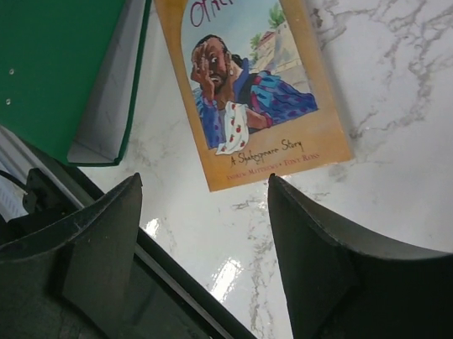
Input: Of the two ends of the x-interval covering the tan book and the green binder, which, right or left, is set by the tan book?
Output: Right.
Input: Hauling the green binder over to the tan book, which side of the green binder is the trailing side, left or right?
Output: Left.
